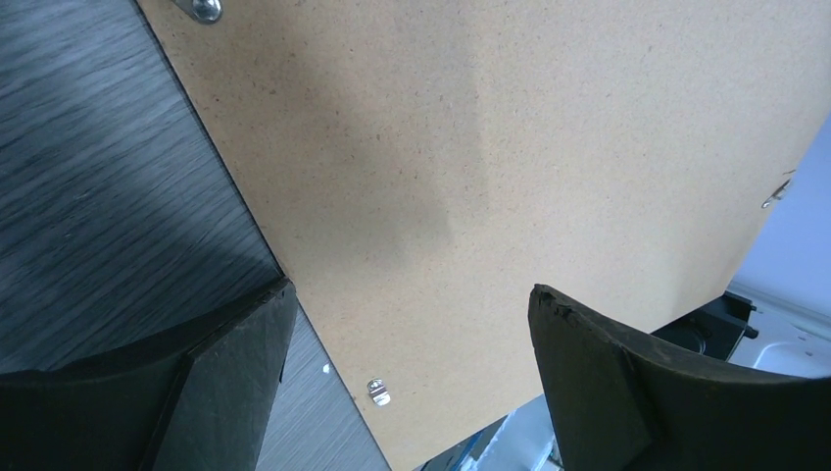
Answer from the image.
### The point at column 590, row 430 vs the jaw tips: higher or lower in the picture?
The point at column 590, row 430 is lower in the picture.

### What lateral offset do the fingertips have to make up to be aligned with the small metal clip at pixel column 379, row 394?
Estimate: 0.016 meters to the left.

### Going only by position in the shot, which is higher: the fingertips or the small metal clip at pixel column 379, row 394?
The fingertips are higher in the shot.

